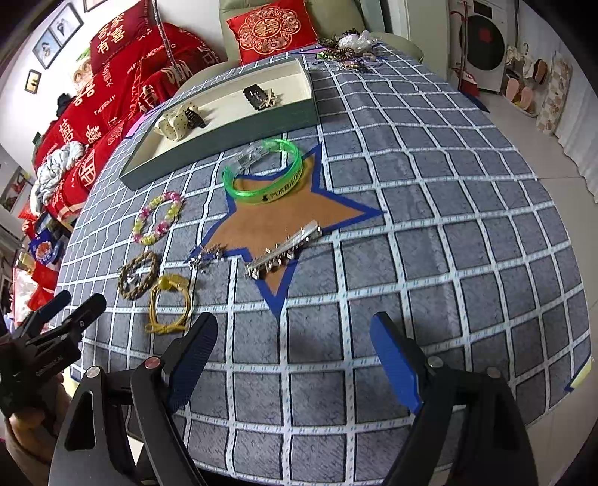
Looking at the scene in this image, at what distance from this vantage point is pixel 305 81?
269 millimetres

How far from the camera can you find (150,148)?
317mm

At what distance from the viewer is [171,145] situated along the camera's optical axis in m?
0.305

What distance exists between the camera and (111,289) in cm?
20.7

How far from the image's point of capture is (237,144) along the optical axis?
24.4cm

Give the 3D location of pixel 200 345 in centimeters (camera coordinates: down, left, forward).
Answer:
(4.0, 4.1, 9.1)

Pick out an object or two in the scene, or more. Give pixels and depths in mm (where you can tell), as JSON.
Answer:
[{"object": "grey-green tray", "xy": [224, 138], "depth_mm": 233}, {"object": "yellow cord bracelet", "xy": [170, 303]}, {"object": "brown rope bracelet", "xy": [136, 275]}, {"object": "green bangle", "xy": [262, 176]}, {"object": "silver clip", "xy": [284, 249], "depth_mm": 161}, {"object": "pink-yellow coil bracelet", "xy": [159, 217]}]

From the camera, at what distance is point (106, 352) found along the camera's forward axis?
17.2cm

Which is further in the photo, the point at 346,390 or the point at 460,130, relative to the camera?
the point at 460,130

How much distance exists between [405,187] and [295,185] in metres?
0.094

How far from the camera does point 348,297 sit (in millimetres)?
141

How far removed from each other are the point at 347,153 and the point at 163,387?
21.7 cm

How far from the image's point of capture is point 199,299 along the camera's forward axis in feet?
0.555

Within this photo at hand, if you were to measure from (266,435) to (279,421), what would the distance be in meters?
0.015

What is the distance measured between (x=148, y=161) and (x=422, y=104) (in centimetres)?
36.3

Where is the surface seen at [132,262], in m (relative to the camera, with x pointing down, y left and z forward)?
(0.008, 0.172, 0.204)

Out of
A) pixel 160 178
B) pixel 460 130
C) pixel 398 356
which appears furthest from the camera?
pixel 160 178

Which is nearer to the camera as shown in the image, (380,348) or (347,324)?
(380,348)
